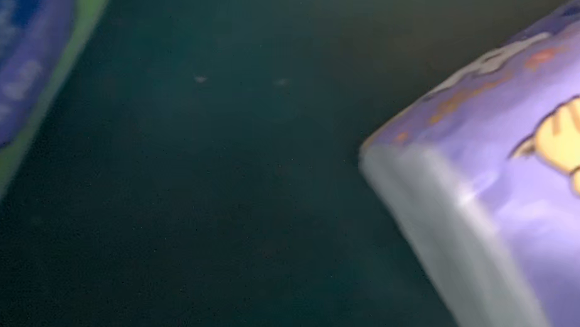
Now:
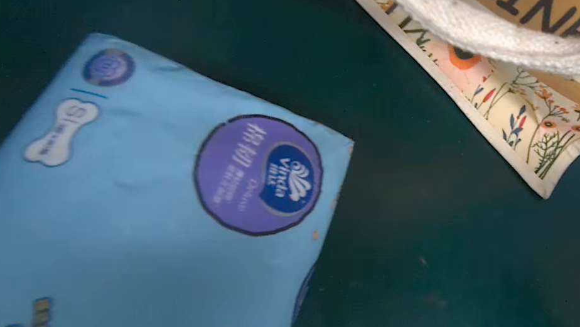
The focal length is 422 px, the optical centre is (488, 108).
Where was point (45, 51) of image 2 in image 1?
out of view
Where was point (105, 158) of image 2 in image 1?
out of view
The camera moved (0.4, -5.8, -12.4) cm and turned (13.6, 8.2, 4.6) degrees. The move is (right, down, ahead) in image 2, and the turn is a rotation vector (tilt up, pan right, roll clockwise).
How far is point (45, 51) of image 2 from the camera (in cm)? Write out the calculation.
Match in image 1: out of view, so can't triangulate
Depth ≈ 17.8 cm
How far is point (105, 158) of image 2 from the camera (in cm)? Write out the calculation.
Match in image 1: out of view, so can't triangulate
Depth ≈ 13.3 cm
